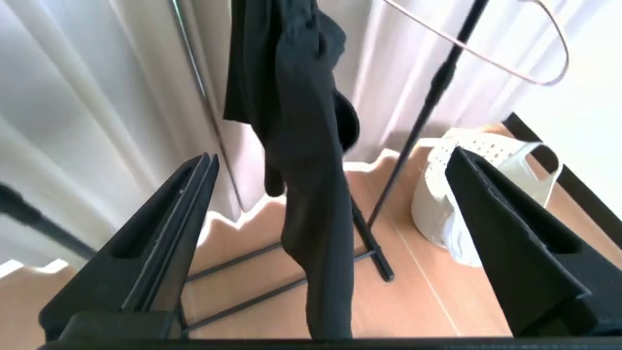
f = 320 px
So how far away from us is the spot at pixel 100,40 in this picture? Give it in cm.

Depth: 61.8cm.

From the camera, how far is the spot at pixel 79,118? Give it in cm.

The camera is 72.8cm from the spot at pixel 79,118.

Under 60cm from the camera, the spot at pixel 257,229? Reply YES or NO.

NO

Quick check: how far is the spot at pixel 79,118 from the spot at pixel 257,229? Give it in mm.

It's about 777mm.

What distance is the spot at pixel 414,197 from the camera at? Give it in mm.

I'd estimate 1343mm.

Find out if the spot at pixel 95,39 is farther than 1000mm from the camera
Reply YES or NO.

NO

